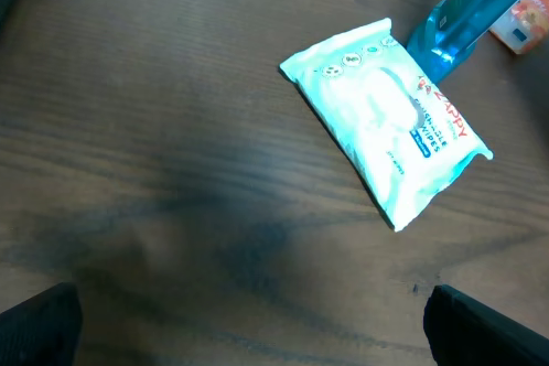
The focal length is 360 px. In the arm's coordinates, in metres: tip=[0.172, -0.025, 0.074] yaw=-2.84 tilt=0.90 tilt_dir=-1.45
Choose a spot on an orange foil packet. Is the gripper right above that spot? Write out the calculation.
Orange foil packet: pixel (533, 17)
Going straight down, the gripper lands at: (207, 321)
Error right in the picture ≈ 0.253 m
Error up in the picture ≈ 0.238 m
Picture right, in the arm's axes = (cos(yaw), sin(yaw)) = (cos(-2.84), sin(-2.84)) = (-0.955, -0.297)
Picture up, in the arm's axes = (-sin(yaw), cos(yaw)) = (0.297, -0.955)
Move = error right · picture right + error up · picture up = 0.253 · (-0.955, -0.297) + 0.238 · (0.297, -0.955) = (-0.171, -0.302) m
Target = tip + move = (0.172, -0.025) + (-0.171, -0.302) = (0.001, -0.327) m
Distance to move = √((-0.171)² + (-0.302)²) = 0.347 m
Lined up (within 0.02 m)? 0.347 ≥ 0.02, so no
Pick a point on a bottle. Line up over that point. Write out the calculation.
Bottle: pixel (462, 17)
Going straight down, the gripper lands at: (207, 321)
Error right in the picture ≈ 0.146 m
Error up in the picture ≈ 0.181 m
Picture right, in the arm's axes = (cos(yaw), sin(yaw)) = (cos(-2.84), sin(-2.84)) = (-0.955, -0.297)
Picture up, in the arm's axes = (-sin(yaw), cos(yaw)) = (0.297, -0.955)
Move = error right · picture right + error up · picture up = 0.146 · (-0.955, -0.297) + 0.181 · (0.297, -0.955) = (-0.086, -0.216) m
Target = tip + move = (0.172, -0.025) + (-0.086, -0.216) = (0.086, -0.241) m
Distance to move = √((-0.086)² + (-0.216)²) = 0.232 m
Lined up before the move (within 0.02 m)? 0.232 ≥ 0.02, so no
